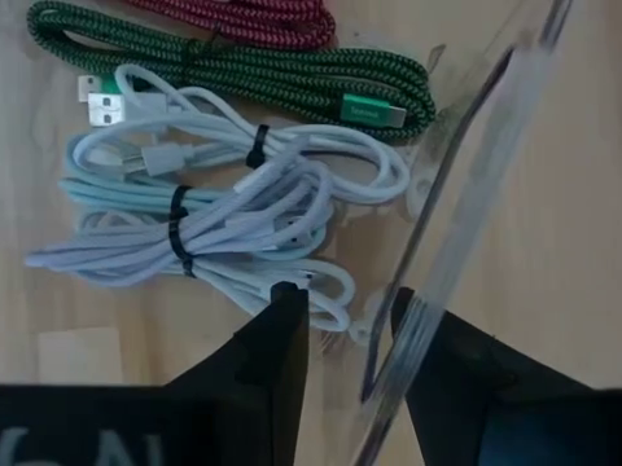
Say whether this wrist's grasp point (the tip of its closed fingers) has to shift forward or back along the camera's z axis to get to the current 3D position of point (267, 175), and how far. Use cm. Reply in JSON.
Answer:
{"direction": "forward", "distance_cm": 4.0}

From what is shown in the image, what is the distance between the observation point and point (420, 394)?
87 millimetres

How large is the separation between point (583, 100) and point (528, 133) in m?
0.03

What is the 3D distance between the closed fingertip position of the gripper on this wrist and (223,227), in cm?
6.3

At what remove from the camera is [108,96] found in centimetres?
17.7

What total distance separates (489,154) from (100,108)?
0.16 meters

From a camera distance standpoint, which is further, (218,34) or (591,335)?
(218,34)

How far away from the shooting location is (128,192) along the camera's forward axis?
0.533 ft

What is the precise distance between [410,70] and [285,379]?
0.14 meters

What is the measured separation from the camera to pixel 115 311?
188 mm

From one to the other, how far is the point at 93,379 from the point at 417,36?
0.20 m

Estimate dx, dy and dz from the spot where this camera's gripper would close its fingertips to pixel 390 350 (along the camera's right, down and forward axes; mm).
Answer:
(20, 27, 59)

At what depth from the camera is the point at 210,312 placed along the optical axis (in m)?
0.18

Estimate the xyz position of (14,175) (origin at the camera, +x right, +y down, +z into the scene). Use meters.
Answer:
(-0.139, -0.027, 0.199)

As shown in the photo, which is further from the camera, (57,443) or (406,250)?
(406,250)

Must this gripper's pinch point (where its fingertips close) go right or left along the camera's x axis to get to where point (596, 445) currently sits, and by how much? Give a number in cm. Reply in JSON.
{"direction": "right", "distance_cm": 1.6}

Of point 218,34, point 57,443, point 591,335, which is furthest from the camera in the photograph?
point 218,34

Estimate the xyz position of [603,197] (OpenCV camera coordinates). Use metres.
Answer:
(0.112, -0.014, 0.158)

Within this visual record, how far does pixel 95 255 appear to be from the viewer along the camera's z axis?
0.16m

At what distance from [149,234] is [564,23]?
179 mm

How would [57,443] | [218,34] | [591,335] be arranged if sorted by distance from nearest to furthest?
[57,443]
[591,335]
[218,34]

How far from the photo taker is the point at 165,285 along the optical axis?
184 millimetres

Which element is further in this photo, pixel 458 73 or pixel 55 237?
pixel 55 237

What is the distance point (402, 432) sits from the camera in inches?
6.54

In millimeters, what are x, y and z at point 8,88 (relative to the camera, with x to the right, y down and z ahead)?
(-144, -69, 201)

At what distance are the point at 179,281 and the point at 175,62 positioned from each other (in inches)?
3.61

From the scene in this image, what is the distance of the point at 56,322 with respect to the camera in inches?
7.55
